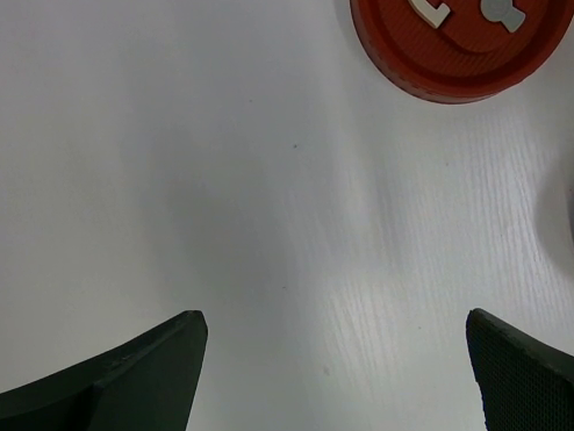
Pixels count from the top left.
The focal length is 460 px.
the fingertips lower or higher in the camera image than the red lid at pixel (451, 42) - lower
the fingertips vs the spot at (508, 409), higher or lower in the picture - higher
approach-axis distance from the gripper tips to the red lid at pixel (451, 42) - 6.0in
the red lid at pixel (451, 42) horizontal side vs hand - right
